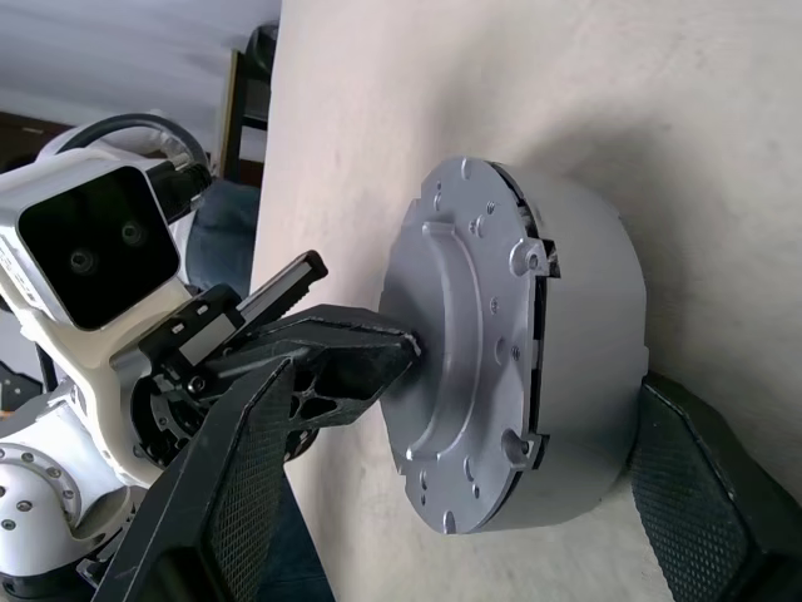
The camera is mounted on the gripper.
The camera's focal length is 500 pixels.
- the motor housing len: 7 cm
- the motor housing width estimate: 5 cm
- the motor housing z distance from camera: 9 cm
